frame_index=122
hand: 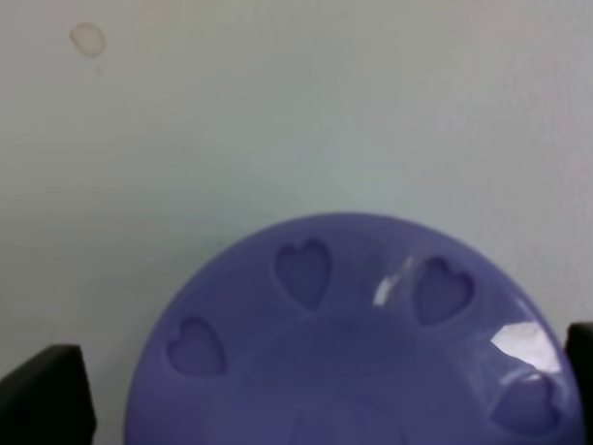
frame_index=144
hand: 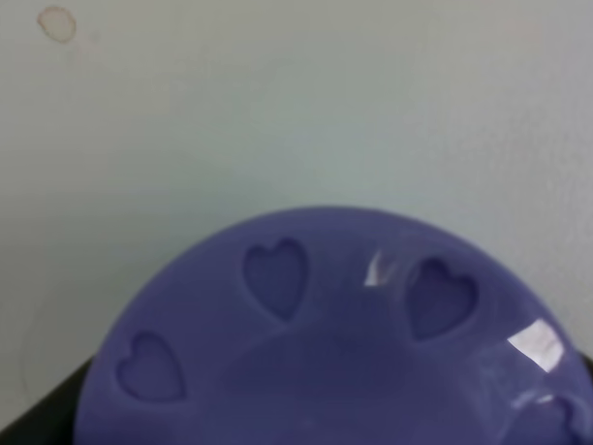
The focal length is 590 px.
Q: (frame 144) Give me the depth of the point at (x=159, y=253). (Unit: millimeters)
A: 134
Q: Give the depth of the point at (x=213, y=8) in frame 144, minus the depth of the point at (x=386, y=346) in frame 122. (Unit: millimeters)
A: 44
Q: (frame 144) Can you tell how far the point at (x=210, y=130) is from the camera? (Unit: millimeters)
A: 131
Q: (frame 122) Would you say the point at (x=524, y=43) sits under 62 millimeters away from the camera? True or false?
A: False
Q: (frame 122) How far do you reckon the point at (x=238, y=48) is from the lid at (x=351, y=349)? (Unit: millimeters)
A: 88
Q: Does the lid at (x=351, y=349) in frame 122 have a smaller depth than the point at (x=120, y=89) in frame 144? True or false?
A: True
